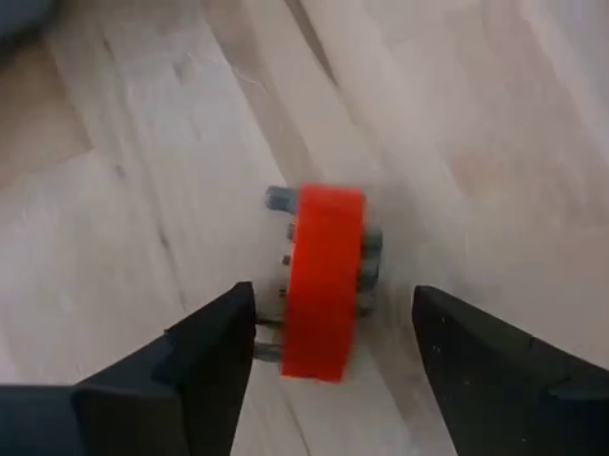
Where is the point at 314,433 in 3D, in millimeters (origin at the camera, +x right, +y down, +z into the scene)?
(3, 56, 110)

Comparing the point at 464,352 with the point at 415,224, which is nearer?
the point at 464,352

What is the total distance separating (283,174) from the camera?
117mm

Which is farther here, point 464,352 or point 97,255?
point 97,255

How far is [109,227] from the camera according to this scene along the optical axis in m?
0.12

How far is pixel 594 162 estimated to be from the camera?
0.393 ft

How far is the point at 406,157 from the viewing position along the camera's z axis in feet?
0.39

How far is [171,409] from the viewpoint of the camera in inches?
1.99

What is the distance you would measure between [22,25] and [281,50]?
7.1 cm

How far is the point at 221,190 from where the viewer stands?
11.6 cm

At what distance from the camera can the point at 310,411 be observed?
4.37 inches

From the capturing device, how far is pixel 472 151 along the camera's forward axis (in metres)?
0.12

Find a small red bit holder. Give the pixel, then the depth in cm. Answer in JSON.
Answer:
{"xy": [322, 281], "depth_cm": 10.1}

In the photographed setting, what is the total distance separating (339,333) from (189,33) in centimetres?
9.6

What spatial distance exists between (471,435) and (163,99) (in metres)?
0.11

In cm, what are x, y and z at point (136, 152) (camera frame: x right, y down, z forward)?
(-4.8, -2.2, 11.7)

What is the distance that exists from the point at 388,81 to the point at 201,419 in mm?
102
